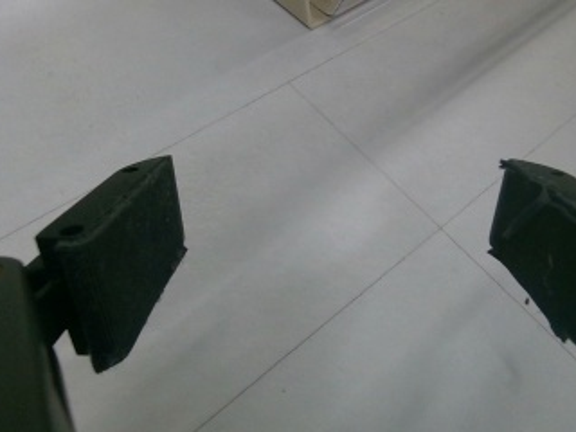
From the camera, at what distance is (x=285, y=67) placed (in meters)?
0.18

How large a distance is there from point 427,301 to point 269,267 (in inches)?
2.19

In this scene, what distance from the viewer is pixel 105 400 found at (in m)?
0.12

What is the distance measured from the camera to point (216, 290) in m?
0.13

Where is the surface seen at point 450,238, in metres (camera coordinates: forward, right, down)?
(0.141, 0.061, 0.008)

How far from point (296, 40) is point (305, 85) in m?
0.03

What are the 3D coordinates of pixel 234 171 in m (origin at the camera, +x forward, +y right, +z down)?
(0.156, -0.021, -0.017)

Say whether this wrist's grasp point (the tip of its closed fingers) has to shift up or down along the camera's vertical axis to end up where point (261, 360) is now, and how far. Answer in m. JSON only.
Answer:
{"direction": "down", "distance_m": 0.050}

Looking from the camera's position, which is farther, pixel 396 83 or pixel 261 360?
pixel 396 83

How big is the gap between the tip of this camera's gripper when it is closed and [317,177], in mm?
48

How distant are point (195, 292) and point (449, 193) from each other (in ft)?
0.34

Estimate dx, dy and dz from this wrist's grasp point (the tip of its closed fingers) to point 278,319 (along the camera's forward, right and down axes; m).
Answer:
(0.021, -0.014, 0.038)

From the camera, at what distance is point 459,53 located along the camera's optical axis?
7.32 inches

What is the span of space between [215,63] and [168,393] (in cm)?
14.0

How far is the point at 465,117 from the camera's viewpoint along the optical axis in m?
0.17

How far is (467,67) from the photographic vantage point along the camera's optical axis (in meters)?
0.18

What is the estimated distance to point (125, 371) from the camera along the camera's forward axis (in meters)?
0.12

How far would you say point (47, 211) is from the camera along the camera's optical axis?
5.84 inches

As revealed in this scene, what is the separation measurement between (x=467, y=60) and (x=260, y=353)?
16.4 centimetres

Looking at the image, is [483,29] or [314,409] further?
[483,29]

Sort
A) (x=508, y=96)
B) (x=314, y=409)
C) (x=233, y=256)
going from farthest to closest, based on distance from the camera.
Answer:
(x=508, y=96)
(x=233, y=256)
(x=314, y=409)

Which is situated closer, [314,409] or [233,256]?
[314,409]

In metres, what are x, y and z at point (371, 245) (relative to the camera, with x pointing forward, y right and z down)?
(0.140, 0.031, 0.011)

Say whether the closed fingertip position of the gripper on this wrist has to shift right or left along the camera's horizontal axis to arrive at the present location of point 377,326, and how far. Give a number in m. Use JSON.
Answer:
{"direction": "right", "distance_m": 0.018}

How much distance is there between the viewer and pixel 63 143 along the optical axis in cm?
16.3

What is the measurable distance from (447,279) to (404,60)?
0.11m

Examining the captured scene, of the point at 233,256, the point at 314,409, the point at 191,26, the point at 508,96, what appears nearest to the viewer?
the point at 314,409
